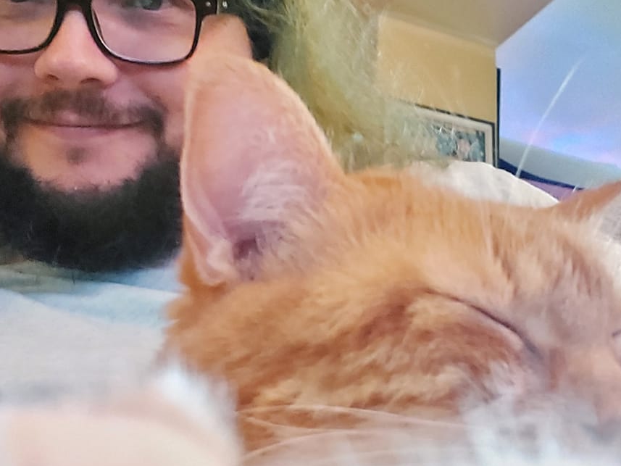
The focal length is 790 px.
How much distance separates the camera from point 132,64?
0.47 metres

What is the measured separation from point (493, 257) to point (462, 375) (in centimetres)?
7

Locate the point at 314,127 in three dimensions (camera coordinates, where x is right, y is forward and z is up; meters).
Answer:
(0.00, 0.38, 0.05)

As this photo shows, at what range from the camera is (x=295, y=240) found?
1.25ft

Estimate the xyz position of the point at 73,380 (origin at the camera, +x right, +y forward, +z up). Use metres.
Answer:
(-0.11, 0.38, -0.07)

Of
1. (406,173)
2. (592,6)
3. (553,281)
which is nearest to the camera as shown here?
(553,281)

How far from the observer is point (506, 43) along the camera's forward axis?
25.4 inches

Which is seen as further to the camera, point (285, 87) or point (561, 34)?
point (561, 34)

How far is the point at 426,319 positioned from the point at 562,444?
0.30 ft

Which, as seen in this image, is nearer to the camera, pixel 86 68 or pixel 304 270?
pixel 304 270

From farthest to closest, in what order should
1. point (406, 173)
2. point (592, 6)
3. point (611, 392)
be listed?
point (592, 6), point (406, 173), point (611, 392)

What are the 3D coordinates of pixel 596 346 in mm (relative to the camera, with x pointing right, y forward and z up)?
(119, 321, -47)

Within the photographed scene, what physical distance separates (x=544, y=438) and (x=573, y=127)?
9.8 inches

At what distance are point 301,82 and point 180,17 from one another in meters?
0.09

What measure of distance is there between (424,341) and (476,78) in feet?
1.31

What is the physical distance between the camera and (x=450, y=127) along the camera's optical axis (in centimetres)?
59

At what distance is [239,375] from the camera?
34cm

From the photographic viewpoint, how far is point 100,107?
466 mm

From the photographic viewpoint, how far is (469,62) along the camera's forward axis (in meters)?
0.68

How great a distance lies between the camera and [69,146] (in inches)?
18.9

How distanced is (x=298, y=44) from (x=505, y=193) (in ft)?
0.61

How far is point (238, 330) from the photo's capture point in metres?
0.35
